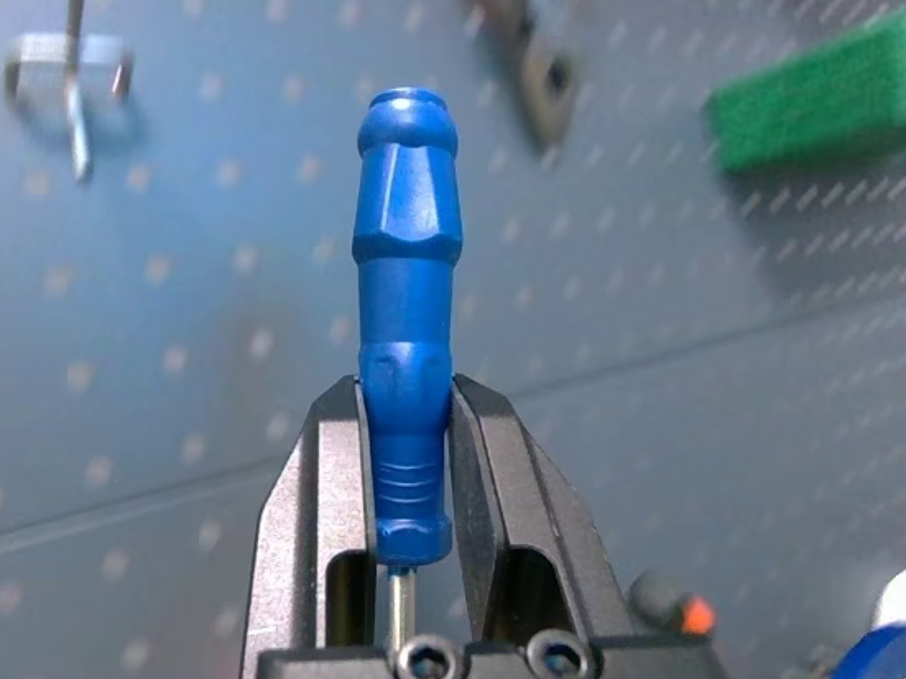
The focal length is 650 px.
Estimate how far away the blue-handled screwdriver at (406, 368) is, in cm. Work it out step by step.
Real size ~ 2.5 cm
Edge pixels: (360, 368), (451, 368)
Size in the image = 451 - 360 = 91 px
Depth = focal length * real size / size in the image = 650 * 2.5 / 91 = 17.9 cm
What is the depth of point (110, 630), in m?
0.164
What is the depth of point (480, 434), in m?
0.152
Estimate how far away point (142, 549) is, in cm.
17.1
